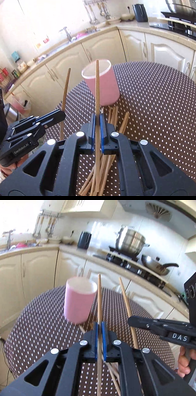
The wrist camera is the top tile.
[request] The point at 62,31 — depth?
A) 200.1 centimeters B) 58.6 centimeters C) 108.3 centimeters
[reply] C
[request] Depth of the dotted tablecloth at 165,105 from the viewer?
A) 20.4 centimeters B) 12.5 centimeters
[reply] A
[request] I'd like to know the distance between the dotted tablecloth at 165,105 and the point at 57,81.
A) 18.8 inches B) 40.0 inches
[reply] B
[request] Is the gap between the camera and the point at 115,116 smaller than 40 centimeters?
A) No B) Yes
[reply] B
